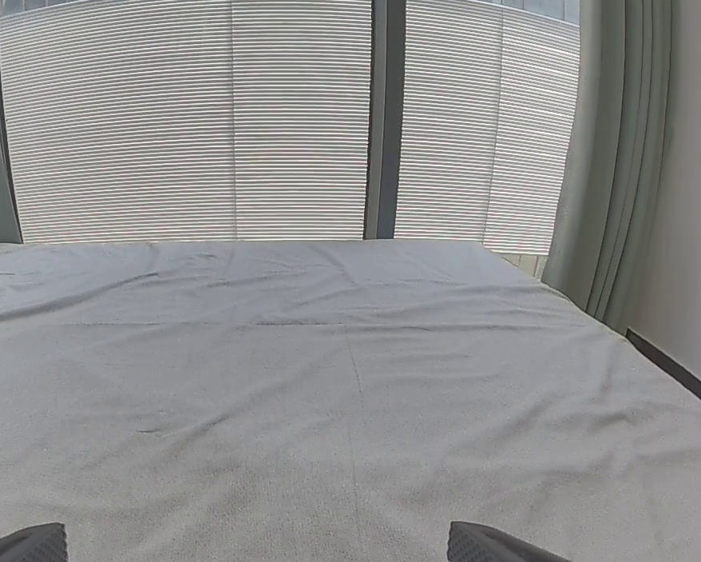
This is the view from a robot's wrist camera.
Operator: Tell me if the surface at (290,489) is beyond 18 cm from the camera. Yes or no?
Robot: Yes
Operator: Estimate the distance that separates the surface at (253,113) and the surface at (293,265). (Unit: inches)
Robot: Straight-line distance, the surface at (253,113) to the surface at (293,265): 25.4 in.
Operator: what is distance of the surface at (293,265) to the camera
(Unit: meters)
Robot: The camera is separated from the surface at (293,265) by 1.107 m.
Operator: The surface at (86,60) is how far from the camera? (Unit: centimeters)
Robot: Measured from the camera, the surface at (86,60) is 118.8 cm away.
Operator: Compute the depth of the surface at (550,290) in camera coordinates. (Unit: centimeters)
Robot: In camera coordinates, the surface at (550,290) has a depth of 110.8 cm.
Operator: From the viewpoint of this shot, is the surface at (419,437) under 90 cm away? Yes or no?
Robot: Yes
